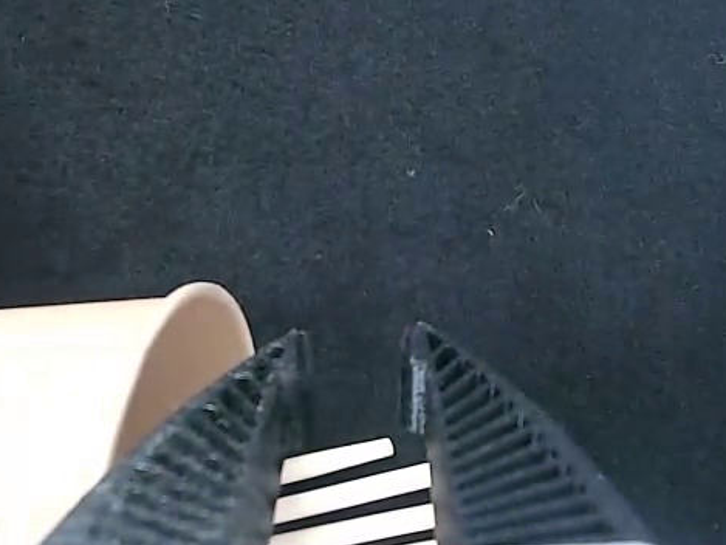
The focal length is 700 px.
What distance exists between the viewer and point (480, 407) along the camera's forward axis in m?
0.11

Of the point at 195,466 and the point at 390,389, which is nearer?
the point at 195,466

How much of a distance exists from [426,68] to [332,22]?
0.107 ft

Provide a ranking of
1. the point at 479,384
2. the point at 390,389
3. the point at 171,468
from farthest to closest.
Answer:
the point at 390,389
the point at 479,384
the point at 171,468

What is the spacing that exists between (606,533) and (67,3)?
20.6cm

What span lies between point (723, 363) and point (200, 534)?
0.15 metres

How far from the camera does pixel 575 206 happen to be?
200 mm

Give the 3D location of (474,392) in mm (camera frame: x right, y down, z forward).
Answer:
(18, 20, 115)

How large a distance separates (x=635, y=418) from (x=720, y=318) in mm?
38

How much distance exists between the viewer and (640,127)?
0.684 ft

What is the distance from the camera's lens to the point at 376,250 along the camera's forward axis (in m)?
0.19

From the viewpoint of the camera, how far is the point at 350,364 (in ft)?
0.61

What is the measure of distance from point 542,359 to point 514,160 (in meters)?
0.06

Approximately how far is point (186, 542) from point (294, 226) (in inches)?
4.64

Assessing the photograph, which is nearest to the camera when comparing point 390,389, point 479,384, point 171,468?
point 171,468

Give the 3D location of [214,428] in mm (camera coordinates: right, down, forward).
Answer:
(-22, 23, 105)

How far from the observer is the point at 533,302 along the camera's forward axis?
19.2cm

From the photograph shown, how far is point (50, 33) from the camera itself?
8.25 inches

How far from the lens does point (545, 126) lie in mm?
208

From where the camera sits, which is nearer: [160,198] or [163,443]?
[163,443]

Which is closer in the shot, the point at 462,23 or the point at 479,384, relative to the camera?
the point at 479,384

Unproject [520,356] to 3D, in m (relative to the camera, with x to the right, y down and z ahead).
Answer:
(0.042, 0.022, 0.187)

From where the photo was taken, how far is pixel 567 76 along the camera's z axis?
213 mm
